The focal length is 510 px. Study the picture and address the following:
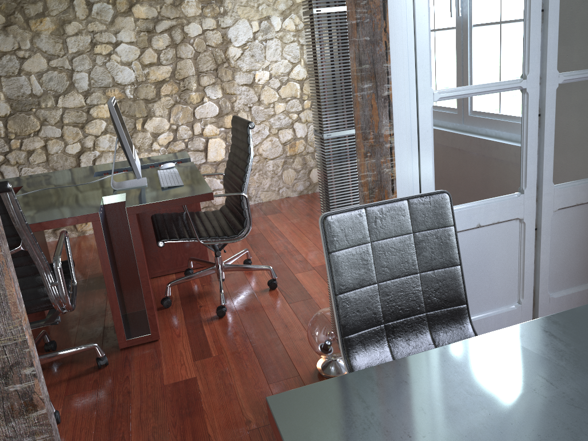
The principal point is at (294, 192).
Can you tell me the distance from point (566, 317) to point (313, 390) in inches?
26.7

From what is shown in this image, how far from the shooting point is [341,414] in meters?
1.03

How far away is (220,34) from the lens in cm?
440

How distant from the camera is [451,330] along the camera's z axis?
155cm

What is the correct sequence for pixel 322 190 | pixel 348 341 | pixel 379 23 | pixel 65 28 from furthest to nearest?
pixel 65 28 → pixel 322 190 → pixel 379 23 → pixel 348 341

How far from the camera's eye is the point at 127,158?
2.65m

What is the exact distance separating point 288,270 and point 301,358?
38.6 inches

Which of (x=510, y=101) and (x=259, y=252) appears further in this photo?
(x=259, y=252)

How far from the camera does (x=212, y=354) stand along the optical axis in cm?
246

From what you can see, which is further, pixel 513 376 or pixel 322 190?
pixel 322 190

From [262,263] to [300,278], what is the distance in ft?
1.24

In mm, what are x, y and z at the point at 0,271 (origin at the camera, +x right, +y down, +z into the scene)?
(-920, 251, 1596)

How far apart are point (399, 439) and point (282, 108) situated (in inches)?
156

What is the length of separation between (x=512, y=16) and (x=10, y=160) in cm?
386

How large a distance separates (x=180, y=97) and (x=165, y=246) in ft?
5.18

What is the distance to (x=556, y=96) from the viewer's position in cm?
199

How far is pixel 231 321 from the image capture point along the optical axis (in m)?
2.75

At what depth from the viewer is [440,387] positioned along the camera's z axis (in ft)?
3.54

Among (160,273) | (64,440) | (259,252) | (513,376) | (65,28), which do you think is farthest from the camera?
(65,28)

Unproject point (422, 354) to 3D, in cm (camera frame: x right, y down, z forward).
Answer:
(30, 38, 120)

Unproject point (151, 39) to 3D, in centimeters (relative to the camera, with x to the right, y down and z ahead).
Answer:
(-119, -127, 423)

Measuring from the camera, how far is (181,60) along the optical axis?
435 cm

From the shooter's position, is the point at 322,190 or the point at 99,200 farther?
the point at 99,200
